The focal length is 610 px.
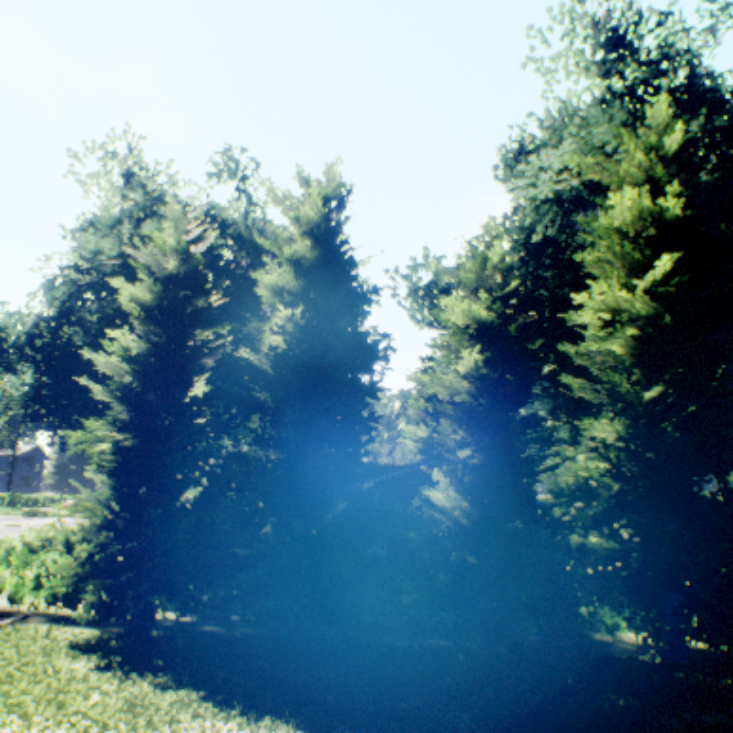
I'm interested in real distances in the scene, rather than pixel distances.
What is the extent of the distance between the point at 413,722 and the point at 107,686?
6111 millimetres

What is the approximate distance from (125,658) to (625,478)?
13461mm

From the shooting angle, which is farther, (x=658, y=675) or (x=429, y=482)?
(x=429, y=482)

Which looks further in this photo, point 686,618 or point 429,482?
point 429,482

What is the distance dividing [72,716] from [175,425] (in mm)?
8656

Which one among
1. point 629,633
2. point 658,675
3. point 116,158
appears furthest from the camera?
point 116,158

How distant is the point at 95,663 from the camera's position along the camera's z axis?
13391mm

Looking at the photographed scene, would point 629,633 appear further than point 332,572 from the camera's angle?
Yes

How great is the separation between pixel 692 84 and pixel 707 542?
799 inches

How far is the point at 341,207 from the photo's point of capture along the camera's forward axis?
62.1ft

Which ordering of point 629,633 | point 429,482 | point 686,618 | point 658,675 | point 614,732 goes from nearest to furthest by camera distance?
point 614,732 < point 658,675 < point 686,618 < point 629,633 < point 429,482

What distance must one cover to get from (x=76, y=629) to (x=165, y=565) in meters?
3.12

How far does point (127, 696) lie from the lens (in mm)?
11437

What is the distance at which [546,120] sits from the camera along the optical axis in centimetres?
3635

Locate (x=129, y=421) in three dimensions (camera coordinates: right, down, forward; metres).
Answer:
(-6.34, 1.50, 15.98)

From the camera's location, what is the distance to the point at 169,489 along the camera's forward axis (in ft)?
53.5

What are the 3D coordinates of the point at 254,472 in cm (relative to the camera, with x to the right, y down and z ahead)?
(-299, 286, 1600)

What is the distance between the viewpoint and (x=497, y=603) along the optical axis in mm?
16206

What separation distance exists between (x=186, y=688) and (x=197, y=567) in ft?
14.5

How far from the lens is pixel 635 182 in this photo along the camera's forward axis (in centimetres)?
1931

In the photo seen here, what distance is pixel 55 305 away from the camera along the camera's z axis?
2946 centimetres

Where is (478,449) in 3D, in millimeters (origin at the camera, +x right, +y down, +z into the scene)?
(3016, 2300, 16500)

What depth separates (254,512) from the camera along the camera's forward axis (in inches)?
635
